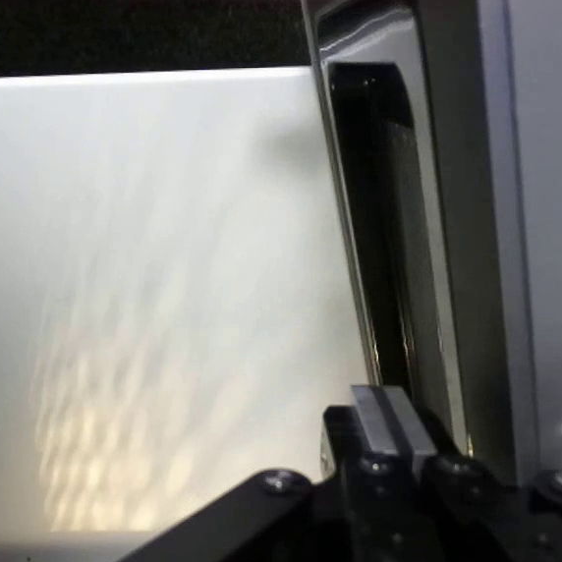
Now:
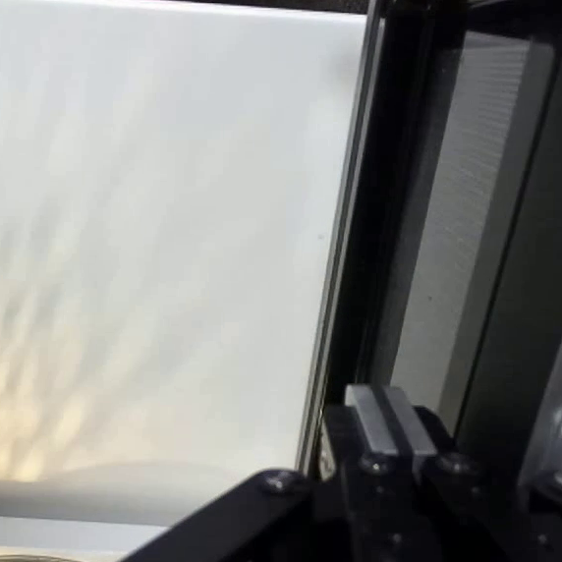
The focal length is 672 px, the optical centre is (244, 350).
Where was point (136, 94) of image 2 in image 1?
[231, 159]
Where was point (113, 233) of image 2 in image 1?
[214, 290]
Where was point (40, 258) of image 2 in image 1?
[146, 321]
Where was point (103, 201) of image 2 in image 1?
[204, 262]
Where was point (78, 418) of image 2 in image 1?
[188, 467]
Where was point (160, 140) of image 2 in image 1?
[256, 199]
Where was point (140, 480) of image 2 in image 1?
hidden
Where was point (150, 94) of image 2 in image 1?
[245, 158]
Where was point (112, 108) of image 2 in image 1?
[209, 174]
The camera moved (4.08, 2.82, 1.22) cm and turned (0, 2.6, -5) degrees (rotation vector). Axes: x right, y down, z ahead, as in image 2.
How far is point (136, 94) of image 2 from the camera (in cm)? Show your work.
Same point in image 1: (231, 159)
Lens distortion: small
Corrected for the turn = (231, 159) rotated by (0, -2.6, 5) degrees = (217, 157)
Disparity in x = 217 − 136 = 81 px
Pixels from centre = 217 − 244 = -27 px
Depth = (focal length × move right − pixels from centre × move ahead) / disparity = (672 × 4.08 − (-27) × 1.22) / 81 = (2741.76 − (-32.94)) / 81 = 2774.7 / 81 = 34.3 cm
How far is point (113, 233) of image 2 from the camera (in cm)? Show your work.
Same point in image 1: (214, 290)
Lens distortion: small
Corrected for the turn = (214, 290) rotated by (0, -2.6, 5) degrees = (189, 286)
Disparity in x = 189 − 113 = 76 px
Pixels from centre = 189 − 244 = -55 px
Depth = (focal length × move right − pixels from centre × move ahead) / disparity = (672 × 4.08 − (-55) × 1.22) / 76 = (2741.76 − (-67.1)) / 76 = 2808.86 / 76 = 37.0 cm
